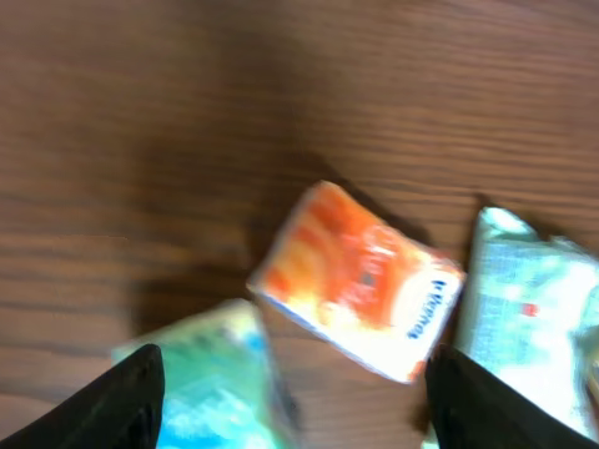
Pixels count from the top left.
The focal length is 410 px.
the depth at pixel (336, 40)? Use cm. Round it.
21 centimeters
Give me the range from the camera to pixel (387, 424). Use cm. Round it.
19 centimeters
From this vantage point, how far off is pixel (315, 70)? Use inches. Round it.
8 inches
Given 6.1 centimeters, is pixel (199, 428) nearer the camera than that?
No
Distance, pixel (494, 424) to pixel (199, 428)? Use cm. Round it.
10 centimeters
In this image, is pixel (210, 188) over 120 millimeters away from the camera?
Yes
